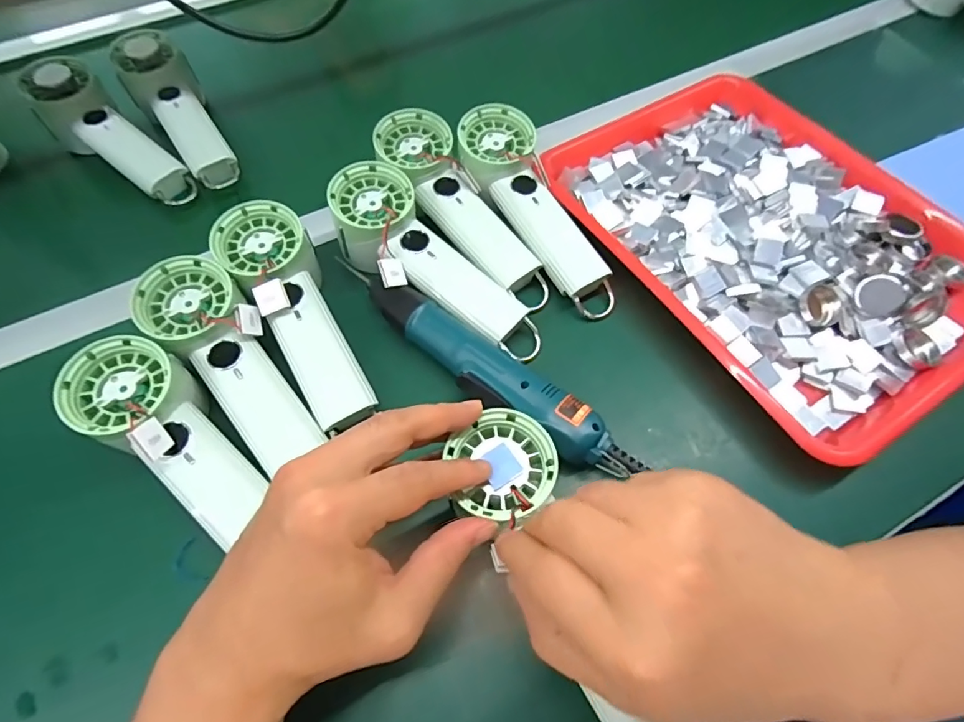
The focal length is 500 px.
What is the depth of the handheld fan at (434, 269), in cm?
38.2
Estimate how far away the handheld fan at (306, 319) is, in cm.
34.9
